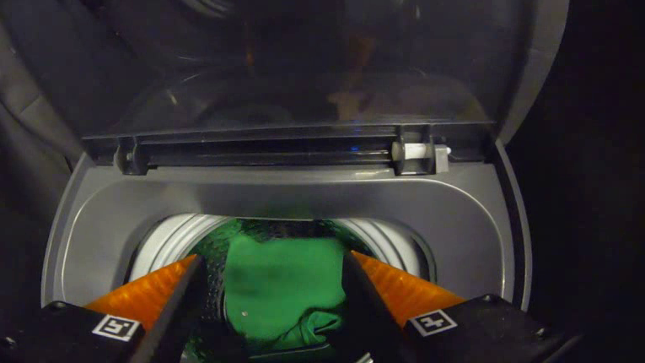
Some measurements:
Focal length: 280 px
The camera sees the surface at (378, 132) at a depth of 0.17 m.
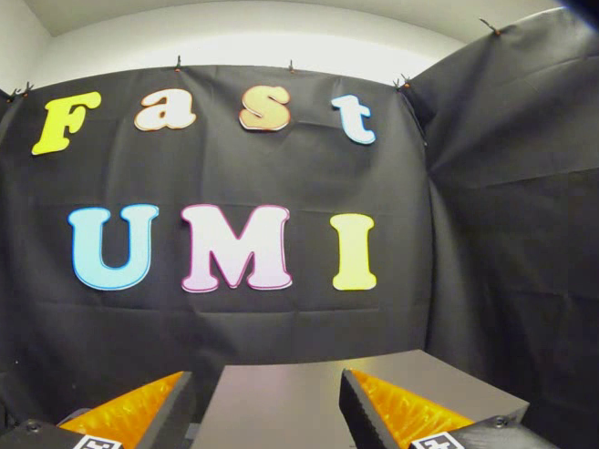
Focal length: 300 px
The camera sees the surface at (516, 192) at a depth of 0.74 m.
